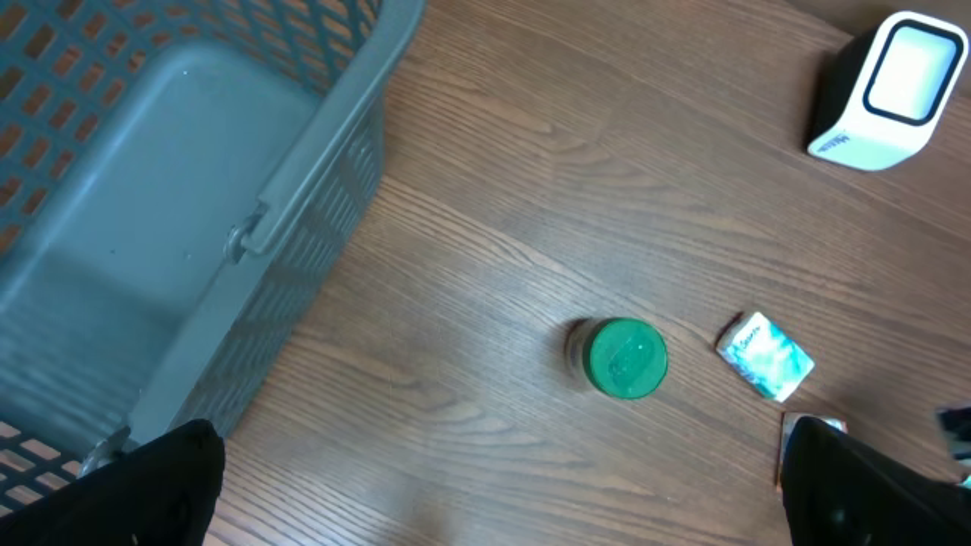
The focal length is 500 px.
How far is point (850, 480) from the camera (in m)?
0.078
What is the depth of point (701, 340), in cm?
48.9
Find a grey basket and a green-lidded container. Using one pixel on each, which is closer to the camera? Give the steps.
Grey basket: pixel (193, 143), depth ≈ 46.6 cm
Green-lidded container: pixel (615, 346), depth ≈ 39.5 cm
Compare the depths: 39.5 < 46.6
Closer: green-lidded container
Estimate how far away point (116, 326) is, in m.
0.442
